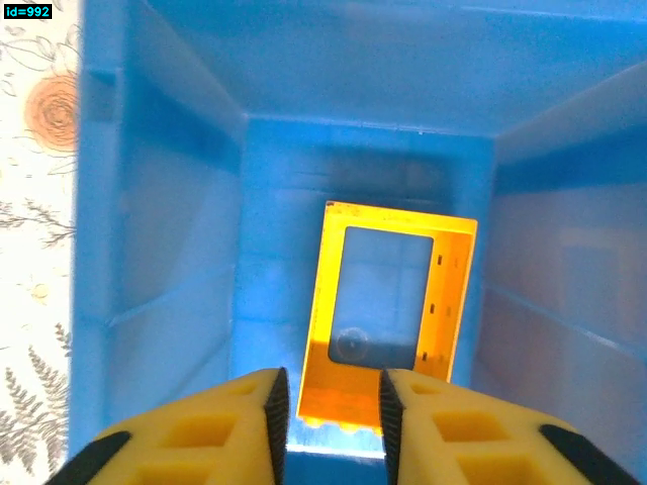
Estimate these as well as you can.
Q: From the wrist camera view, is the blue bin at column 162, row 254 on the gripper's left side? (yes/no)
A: yes
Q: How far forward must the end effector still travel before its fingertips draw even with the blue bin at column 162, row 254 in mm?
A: 40 millimeters
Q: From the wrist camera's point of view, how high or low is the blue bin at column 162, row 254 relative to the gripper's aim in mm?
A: up by 15 millimeters
